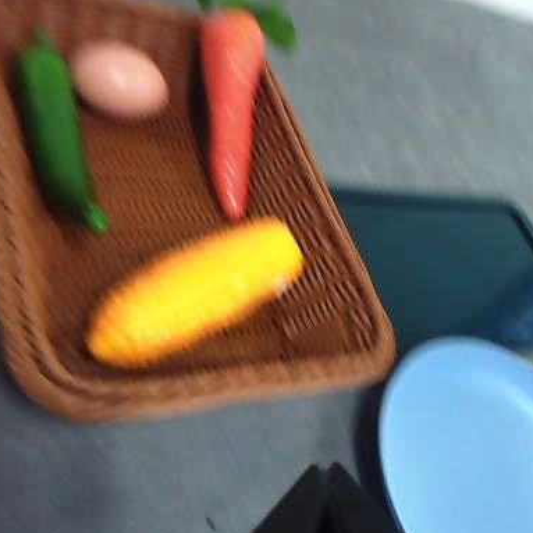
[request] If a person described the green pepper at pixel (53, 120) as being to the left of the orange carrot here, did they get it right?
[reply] yes
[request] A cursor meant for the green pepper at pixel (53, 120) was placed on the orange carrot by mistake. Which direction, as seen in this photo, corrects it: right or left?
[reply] left
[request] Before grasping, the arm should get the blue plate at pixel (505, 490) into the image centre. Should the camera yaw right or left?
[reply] right
